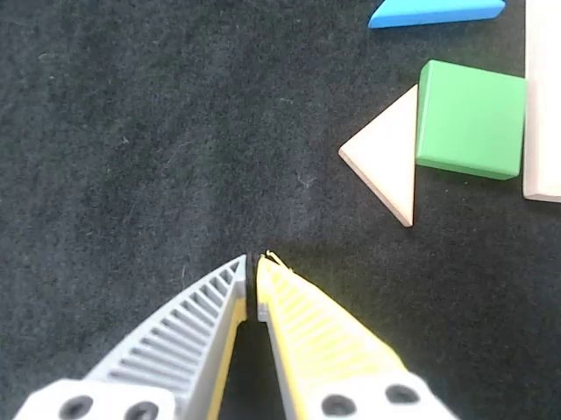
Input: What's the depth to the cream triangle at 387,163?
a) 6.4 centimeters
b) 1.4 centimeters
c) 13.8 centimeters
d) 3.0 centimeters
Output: c
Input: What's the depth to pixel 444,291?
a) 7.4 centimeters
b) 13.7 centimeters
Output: b
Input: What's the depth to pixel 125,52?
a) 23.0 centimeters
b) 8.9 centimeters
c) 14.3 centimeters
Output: c
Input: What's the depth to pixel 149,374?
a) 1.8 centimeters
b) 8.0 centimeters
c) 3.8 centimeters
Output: b
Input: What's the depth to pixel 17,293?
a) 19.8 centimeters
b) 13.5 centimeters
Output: b
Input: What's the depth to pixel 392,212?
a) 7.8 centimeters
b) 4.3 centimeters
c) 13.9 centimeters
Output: c
